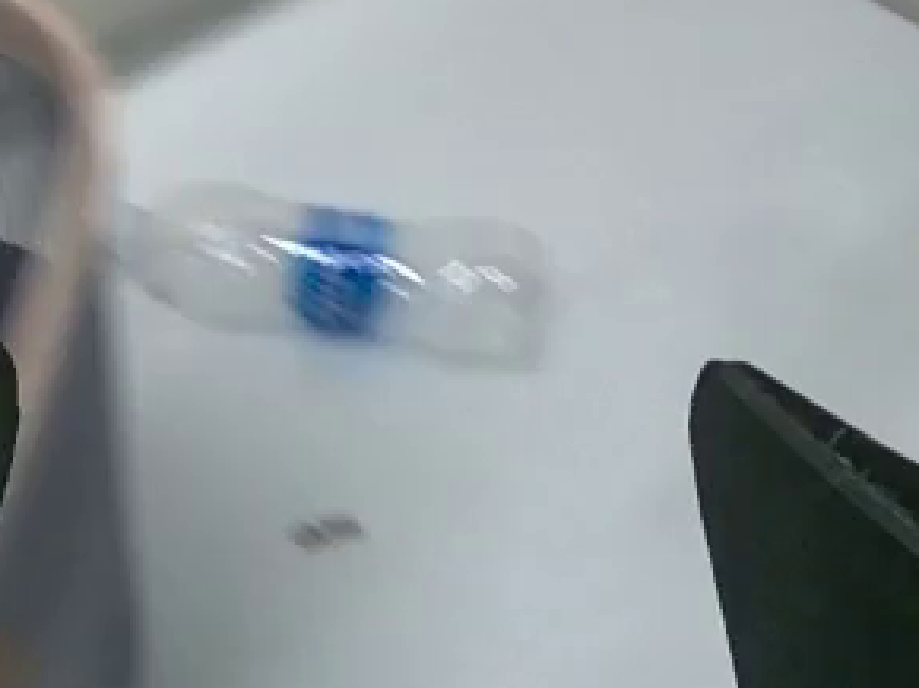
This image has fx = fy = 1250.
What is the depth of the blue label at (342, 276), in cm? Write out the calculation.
True size: about 6.2 cm
Edge pixels: (342, 214), (342, 337)
Size in pixels = 337 - 214 = 123 px
Distance from the camera = focal length * true size / size in pixels = 1250 * 6.2 / 123 = 63.0 cm
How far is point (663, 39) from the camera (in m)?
0.80
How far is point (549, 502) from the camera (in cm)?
57.3
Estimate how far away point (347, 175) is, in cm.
70.2
